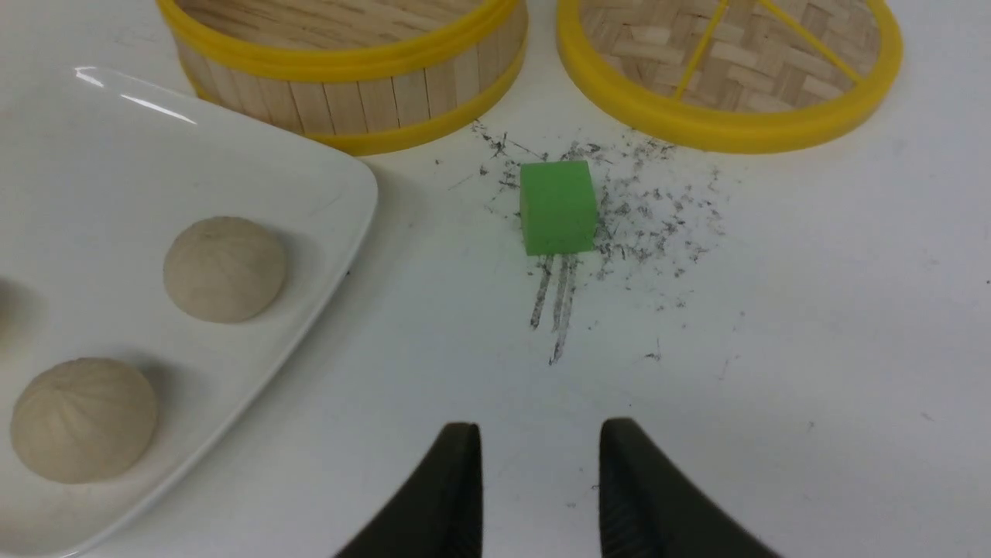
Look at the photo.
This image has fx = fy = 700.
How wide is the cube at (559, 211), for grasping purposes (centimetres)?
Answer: approx. 3.8 centimetres
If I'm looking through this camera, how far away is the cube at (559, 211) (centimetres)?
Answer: approx. 34.1 centimetres
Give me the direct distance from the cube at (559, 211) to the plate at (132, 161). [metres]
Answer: approx. 0.244 metres
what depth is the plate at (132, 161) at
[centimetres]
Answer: approx. 39.6 centimetres
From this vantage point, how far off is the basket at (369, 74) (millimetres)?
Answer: approx. 366 millimetres
